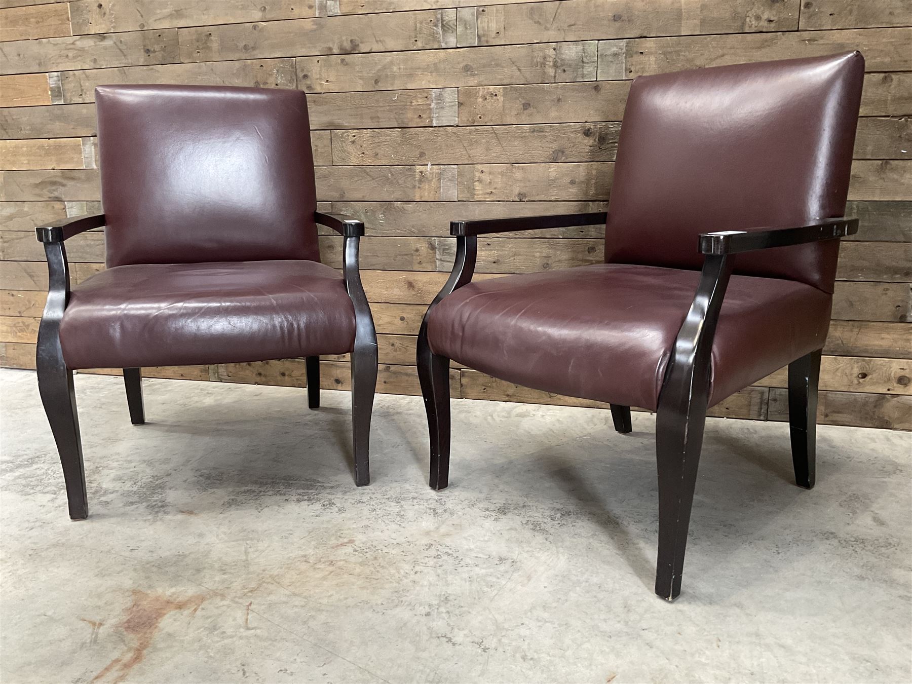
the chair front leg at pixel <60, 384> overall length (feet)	1.8
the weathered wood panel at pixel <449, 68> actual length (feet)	2.6
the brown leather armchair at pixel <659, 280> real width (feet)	1.9
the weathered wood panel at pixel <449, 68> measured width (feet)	0.3
